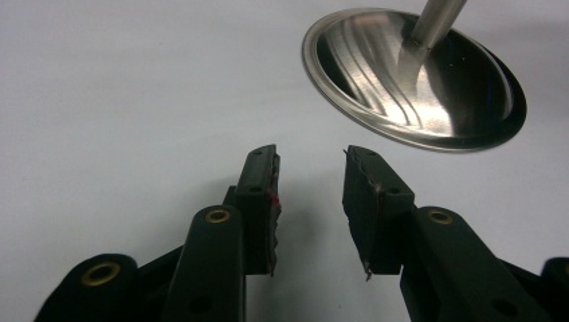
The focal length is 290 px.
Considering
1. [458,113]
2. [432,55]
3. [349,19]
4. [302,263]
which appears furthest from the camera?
[349,19]

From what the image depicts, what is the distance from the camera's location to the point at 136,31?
0.19 metres

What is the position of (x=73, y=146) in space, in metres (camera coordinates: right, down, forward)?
(-0.094, -0.006, 0.129)

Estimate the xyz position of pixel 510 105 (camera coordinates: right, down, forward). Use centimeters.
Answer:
(13.9, -3.5, 17.8)

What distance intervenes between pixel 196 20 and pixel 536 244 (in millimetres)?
230

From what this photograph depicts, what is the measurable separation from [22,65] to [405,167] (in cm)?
20.9

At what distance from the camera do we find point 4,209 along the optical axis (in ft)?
0.36

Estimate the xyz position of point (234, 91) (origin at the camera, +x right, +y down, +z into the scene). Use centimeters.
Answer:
(-2.8, -3.9, 16.3)

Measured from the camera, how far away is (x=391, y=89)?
17.2 cm

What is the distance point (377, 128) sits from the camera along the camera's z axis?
0.15m

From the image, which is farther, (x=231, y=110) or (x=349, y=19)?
(x=349, y=19)

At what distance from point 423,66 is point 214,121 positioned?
0.449 feet

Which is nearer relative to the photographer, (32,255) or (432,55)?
(32,255)

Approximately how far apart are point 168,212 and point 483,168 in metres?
0.15

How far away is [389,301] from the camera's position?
0.11 m

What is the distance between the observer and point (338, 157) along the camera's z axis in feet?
0.47

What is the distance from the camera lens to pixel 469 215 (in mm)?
132

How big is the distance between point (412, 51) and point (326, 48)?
5.9 centimetres

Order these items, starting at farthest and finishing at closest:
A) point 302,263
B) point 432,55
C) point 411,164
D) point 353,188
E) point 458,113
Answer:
point 432,55 → point 458,113 → point 411,164 → point 302,263 → point 353,188

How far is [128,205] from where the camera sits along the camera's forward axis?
0.12 metres

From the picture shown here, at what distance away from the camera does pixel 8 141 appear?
12.6 cm

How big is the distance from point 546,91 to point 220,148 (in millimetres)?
222

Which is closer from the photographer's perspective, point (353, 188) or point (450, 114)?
point (353, 188)
